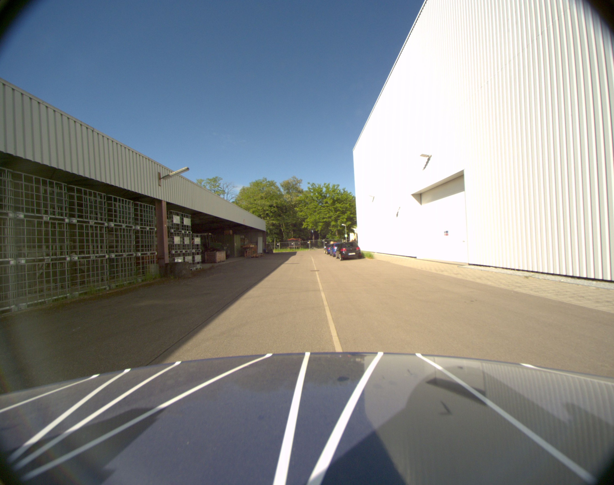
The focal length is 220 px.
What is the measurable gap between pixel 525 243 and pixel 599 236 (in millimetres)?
1830

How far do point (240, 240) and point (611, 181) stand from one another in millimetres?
28527

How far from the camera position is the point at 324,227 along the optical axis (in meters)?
50.1

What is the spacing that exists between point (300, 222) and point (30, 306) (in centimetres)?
5536

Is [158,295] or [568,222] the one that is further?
[158,295]

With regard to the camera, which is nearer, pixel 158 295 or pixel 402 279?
pixel 158 295

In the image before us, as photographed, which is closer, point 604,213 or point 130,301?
point 604,213

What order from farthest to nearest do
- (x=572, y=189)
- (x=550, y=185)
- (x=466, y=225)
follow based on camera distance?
1. (x=466, y=225)
2. (x=550, y=185)
3. (x=572, y=189)

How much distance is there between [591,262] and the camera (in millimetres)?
5440

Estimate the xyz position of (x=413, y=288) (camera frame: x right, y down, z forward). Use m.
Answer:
(3.43, 1.40, 7.01)

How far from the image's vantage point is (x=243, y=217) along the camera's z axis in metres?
24.1

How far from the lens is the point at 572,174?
5.73 metres

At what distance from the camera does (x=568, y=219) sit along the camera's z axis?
5852 millimetres

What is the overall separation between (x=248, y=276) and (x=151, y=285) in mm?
4105

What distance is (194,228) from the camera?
33617 mm

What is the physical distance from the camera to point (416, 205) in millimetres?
14545

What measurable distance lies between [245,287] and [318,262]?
35.6 ft

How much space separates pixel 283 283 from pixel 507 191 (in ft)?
29.3

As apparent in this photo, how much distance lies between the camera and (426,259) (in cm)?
1438

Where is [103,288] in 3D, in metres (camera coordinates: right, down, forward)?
(-7.61, 1.64, 8.03)

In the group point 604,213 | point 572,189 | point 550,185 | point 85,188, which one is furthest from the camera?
point 85,188

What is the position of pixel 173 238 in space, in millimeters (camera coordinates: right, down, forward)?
(-7178, -329, 11488)

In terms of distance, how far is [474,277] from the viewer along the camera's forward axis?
780 cm
